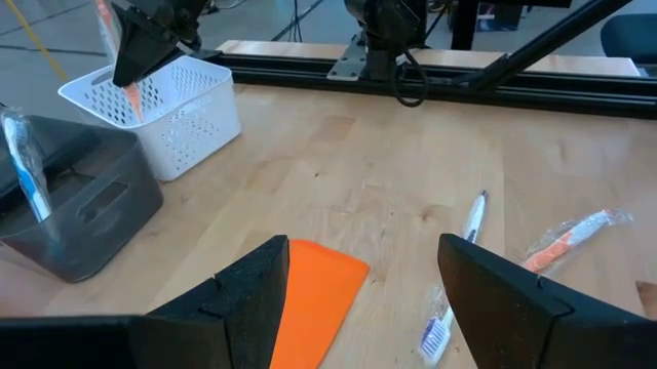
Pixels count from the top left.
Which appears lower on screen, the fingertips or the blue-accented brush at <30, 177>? the fingertips
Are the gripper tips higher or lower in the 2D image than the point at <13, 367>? higher
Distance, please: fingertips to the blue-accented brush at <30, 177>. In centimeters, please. 40.0
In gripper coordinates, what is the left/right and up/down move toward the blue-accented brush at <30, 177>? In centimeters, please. left by 32.5; down by 5.2
